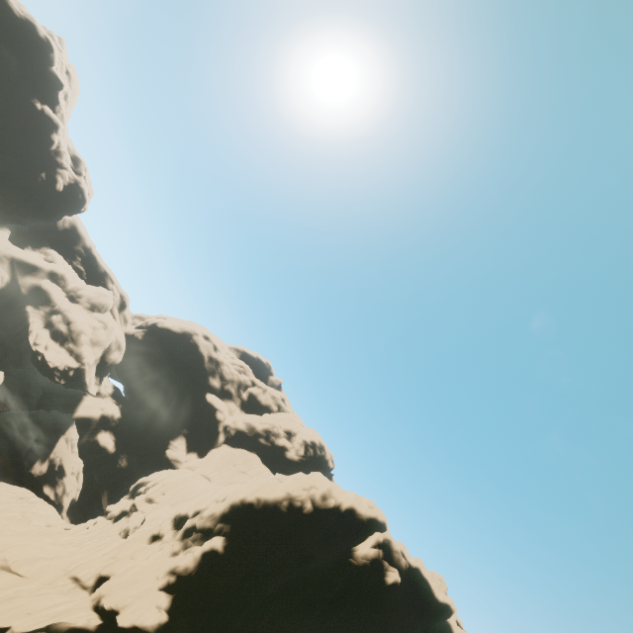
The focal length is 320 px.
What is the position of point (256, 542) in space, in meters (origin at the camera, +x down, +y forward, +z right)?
(20.04, 28.06, -5.31)

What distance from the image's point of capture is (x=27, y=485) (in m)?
55.8

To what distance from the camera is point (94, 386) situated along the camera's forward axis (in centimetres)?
7194

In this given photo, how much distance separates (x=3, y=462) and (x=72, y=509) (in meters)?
29.8

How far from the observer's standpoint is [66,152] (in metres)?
58.5

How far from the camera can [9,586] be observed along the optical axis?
72.4ft

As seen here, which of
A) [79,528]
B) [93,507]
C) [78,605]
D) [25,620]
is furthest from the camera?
[93,507]

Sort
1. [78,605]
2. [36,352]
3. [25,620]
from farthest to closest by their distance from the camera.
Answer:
[36,352] > [78,605] > [25,620]

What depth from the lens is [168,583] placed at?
26.0 meters

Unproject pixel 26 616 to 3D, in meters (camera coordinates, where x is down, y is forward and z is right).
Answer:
(18.97, 20.00, -18.34)

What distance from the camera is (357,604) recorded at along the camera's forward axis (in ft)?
83.2

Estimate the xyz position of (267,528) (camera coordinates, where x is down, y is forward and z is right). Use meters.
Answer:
(19.31, 28.81, -4.46)

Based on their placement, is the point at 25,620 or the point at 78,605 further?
the point at 78,605

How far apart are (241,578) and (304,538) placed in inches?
235

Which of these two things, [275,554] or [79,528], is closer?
[275,554]

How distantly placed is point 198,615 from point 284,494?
424 inches

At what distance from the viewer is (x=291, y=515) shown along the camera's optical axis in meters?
29.6

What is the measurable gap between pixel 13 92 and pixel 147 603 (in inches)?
2693

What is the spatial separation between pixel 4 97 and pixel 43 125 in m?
5.68

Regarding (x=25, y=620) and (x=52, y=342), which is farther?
(x=52, y=342)

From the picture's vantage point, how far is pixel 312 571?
26.8 m

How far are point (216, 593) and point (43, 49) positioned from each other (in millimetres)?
76056

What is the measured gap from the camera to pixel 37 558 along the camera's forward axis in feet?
84.2
